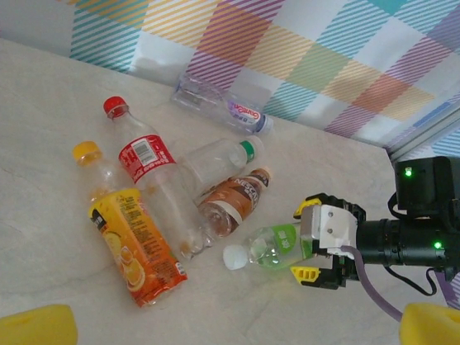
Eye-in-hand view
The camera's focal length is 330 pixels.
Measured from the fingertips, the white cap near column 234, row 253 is 38 centimetres away.
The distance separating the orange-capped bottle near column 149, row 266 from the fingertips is 26 centimetres.
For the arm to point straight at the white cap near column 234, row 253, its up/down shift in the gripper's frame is 20 centimetres down.
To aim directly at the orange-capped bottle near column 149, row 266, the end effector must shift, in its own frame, down.
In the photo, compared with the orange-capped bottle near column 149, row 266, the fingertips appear lower.
